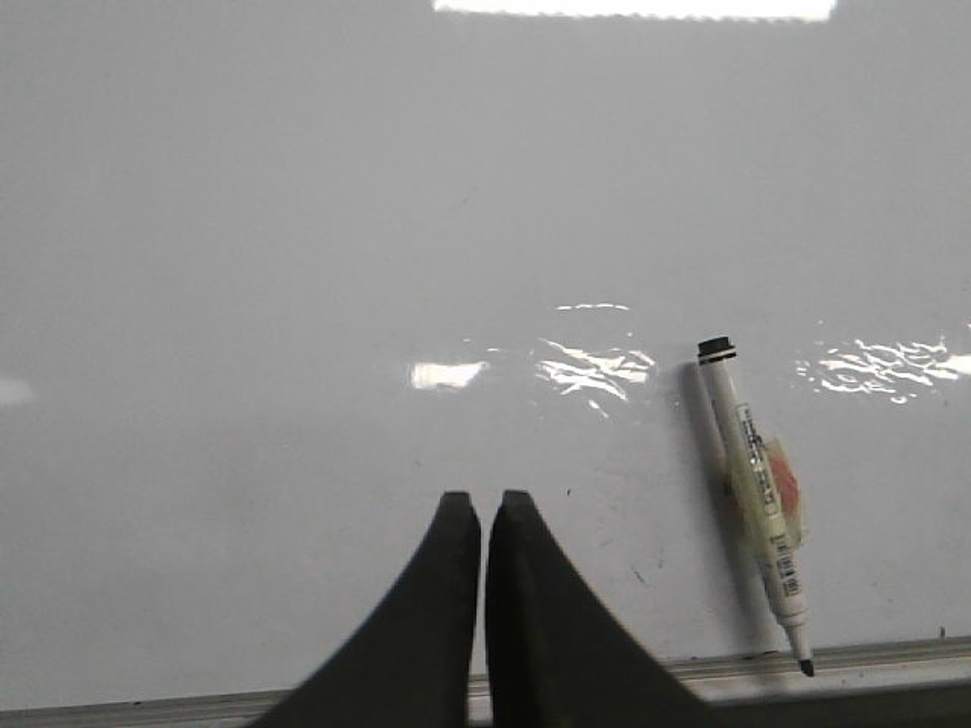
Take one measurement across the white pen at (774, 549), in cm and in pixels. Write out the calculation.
Actual size ≈ 13.9 cm
Opposite edges: (708, 340), (814, 672)
Apparent size = √((814 - 708)² + (672 - 340)²) = 349 px
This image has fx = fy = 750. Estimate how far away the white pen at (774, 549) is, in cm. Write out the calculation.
Distance from the camera = focal length × actual size / apparent size = 750 × 13.9 / 349 = 29.9 cm
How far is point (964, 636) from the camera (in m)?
0.333
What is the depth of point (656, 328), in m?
0.326
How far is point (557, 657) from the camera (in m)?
0.071
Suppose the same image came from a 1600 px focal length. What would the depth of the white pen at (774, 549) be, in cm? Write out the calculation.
Distance from the camera = focal length × actual size / apparent size = 1600 × 13.9 / 349 = 63.7 cm
